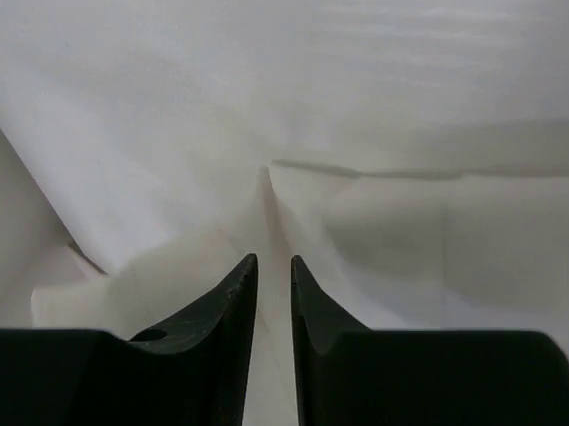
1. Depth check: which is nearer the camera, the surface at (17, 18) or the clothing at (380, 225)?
The clothing at (380, 225).
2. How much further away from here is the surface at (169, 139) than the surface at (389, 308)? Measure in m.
0.05 m.
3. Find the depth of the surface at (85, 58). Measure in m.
0.23 m.
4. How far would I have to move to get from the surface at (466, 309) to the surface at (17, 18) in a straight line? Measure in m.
0.32 m.
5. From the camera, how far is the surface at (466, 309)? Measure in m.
0.14 m.
